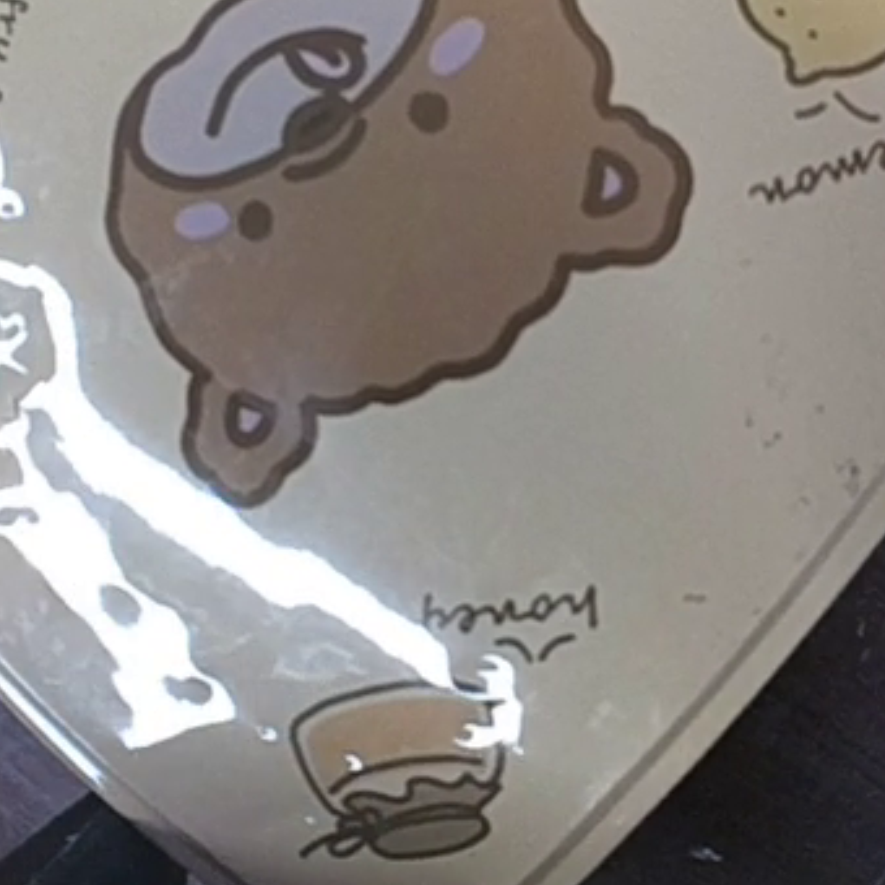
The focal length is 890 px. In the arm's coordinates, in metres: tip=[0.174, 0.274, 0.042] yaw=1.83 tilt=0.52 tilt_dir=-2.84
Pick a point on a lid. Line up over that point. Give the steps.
Lid: at (438, 217)
Where the gripper would land: (551, 830)
Error right in the picture ≈ -0.009 m
Error up in the picture ≈ 0.064 m
Picture right, in the arm's axes = (cos(yaw), sin(yaw)) = (cos(1.83), sin(1.83)) = (-0.256, 0.967)
Picture up, in the arm's axes = (-sin(yaw), cos(yaw)) = (-0.967, -0.256)
Move = error right * picture right + error up * picture up = -0.009 * (-0.256, 0.967) + 0.064 * (-0.967, -0.256) = (-0.060, -0.025) m
Target = tip + move = (0.174, 0.274) + (-0.060, -0.025) = (0.114, 0.249) m
Length of the move = sqrt((-0.060)^2 + (-0.025)^2) = 0.065 m
Lined up already (within 0.02 m)? 0.065 >= 0.02, so no
